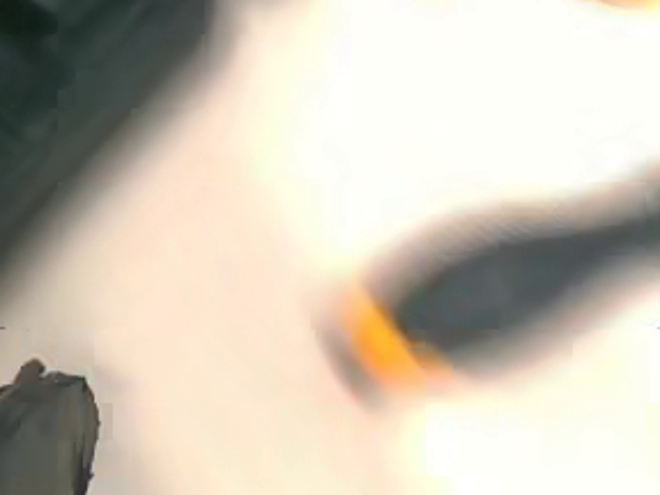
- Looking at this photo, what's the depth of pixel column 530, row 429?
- 18.7 cm
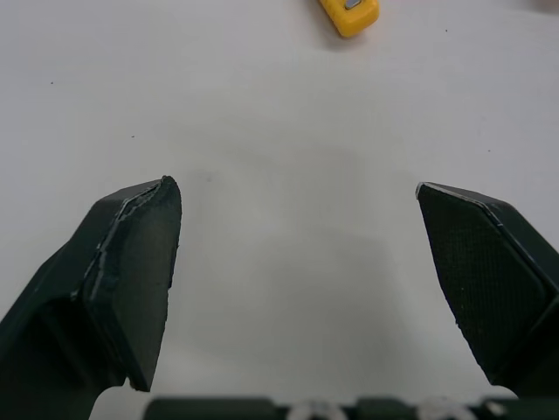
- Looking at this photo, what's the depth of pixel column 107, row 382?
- 6.4 cm
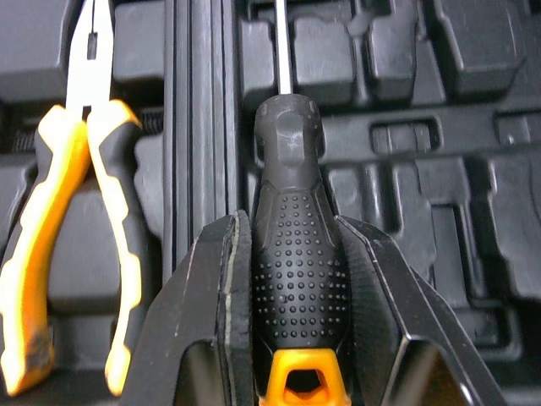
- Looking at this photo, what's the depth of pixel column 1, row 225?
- 12.1 cm
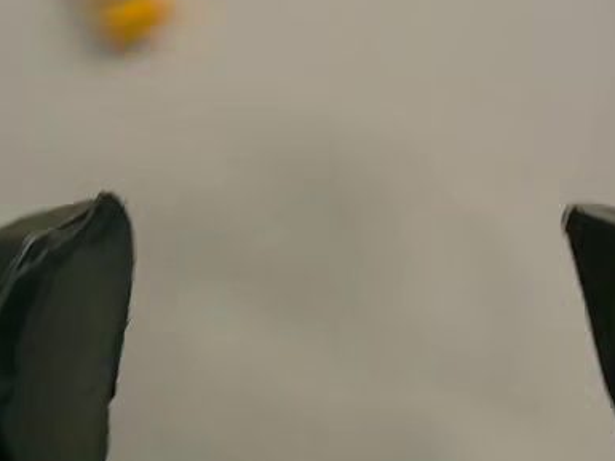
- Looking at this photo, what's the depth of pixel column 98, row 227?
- 8.3 cm
